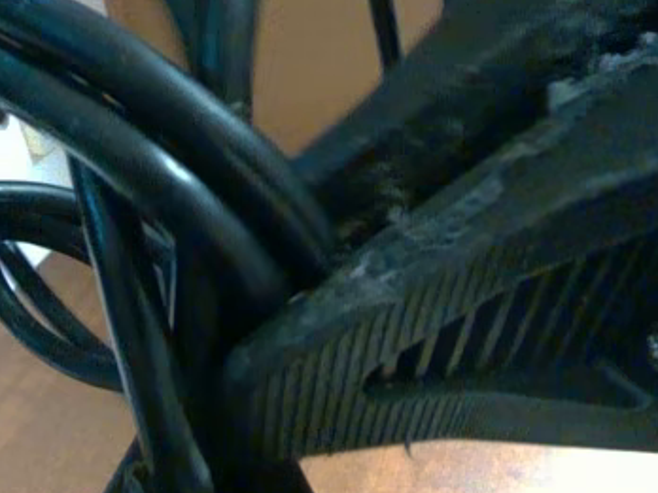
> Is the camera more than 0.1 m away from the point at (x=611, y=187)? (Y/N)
N.
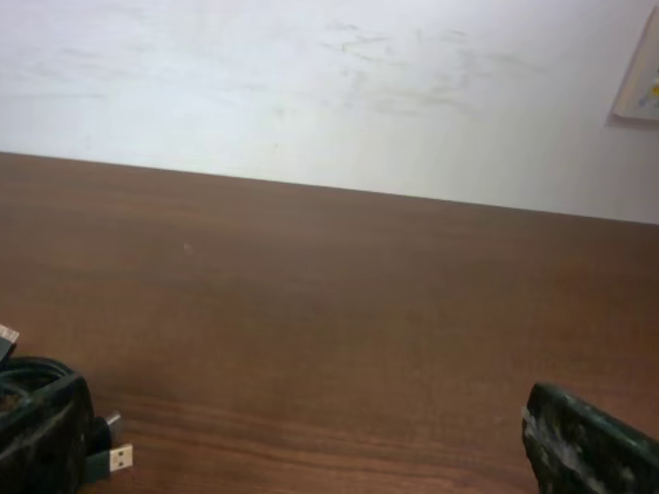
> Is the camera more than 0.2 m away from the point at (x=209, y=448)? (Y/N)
Y.
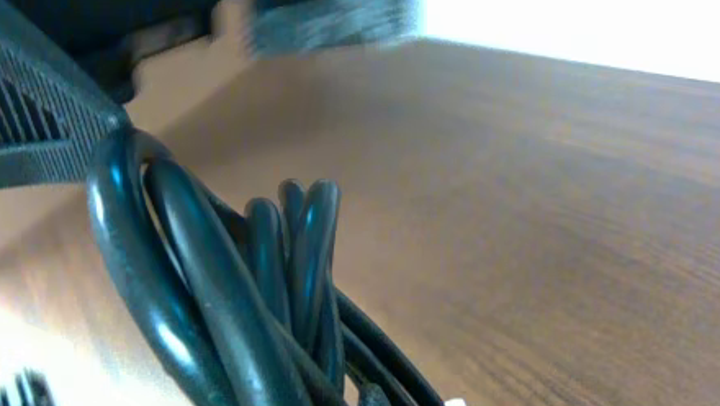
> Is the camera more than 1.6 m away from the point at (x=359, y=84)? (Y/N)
N.
